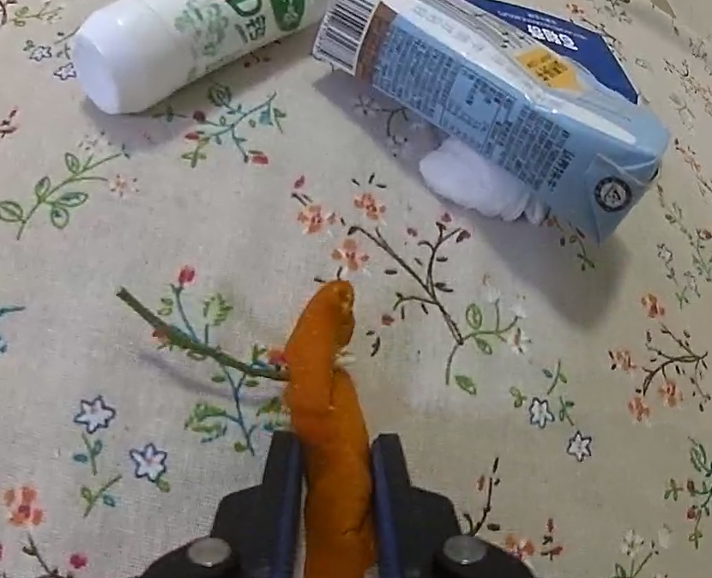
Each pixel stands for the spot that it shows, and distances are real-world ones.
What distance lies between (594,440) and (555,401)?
0.019 m

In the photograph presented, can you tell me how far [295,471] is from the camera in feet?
0.331

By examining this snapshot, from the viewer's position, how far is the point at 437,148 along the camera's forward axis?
0.175 m

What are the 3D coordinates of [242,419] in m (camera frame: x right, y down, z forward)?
(-0.028, 0.032, 0.125)

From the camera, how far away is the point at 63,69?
0.526 feet

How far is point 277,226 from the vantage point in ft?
0.501

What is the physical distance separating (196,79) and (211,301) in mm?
80

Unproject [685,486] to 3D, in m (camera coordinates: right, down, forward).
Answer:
(0.119, 0.068, 0.152)

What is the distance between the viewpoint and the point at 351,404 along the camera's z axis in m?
0.120

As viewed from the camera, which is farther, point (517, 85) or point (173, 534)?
point (517, 85)

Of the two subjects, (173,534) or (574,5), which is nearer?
(173,534)

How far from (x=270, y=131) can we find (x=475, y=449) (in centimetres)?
11.9

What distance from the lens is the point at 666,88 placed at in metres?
0.278

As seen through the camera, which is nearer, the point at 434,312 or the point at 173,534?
the point at 173,534

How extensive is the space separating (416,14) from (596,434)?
14.2cm

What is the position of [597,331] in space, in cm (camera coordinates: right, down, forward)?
(8.4, 1.4, 16.9)

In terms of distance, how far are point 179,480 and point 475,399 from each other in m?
0.083

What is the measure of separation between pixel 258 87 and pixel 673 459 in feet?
0.649

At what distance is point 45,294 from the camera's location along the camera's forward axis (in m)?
0.124

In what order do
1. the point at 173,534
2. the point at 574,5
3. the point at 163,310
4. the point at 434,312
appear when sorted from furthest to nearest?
the point at 574,5, the point at 434,312, the point at 163,310, the point at 173,534

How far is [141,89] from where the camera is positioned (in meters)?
0.143

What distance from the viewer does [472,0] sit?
0.212 metres

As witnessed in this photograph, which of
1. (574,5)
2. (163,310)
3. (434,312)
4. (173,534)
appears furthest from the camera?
(574,5)
